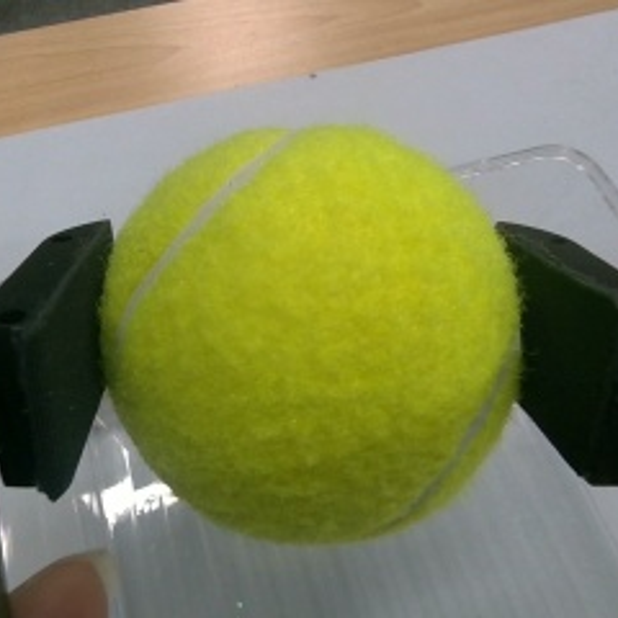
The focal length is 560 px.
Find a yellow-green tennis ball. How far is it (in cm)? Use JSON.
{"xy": [312, 302], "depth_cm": 7.6}
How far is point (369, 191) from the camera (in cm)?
8.1
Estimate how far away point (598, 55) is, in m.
0.264
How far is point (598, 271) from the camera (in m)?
0.087
